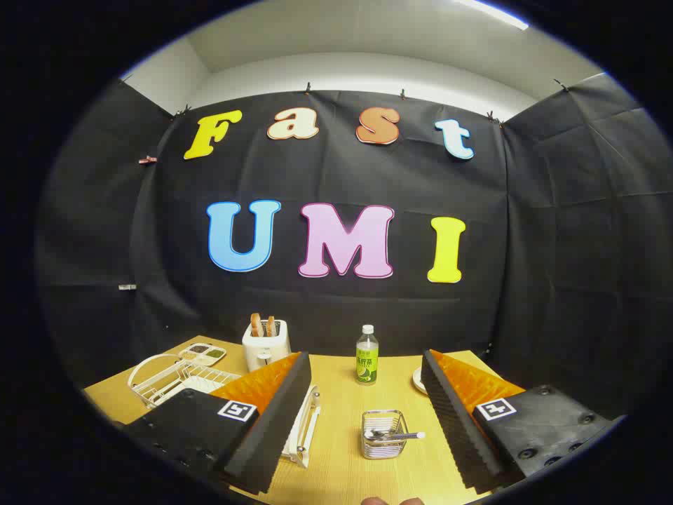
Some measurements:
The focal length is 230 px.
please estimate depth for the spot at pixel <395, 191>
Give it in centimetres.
About 84.8 centimetres from the camera.
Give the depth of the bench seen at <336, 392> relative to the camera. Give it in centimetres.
Approximately 50.4 centimetres.
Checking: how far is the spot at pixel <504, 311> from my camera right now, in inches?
Estimated at 32.0 inches.
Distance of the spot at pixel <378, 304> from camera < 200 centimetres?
Yes
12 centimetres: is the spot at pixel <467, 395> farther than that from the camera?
No
